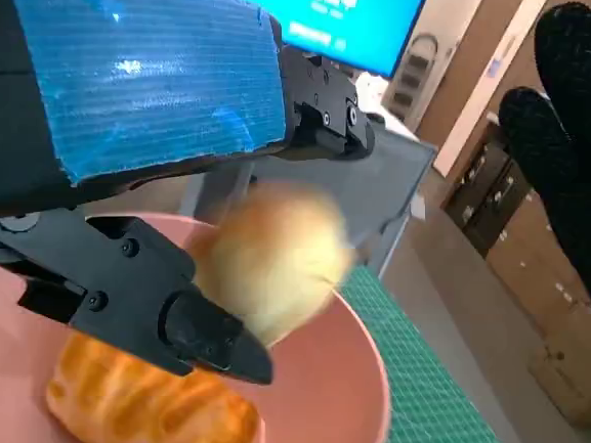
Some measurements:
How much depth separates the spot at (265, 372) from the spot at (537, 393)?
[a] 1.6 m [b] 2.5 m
a
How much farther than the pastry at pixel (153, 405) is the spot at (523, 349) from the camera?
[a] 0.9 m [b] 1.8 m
b
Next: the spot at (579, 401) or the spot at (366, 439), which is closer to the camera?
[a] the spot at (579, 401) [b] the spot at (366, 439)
b
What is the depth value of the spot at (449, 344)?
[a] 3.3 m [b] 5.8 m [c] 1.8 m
c
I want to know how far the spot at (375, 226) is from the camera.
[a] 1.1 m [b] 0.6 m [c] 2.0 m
a
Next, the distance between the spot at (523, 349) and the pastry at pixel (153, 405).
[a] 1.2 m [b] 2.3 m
b
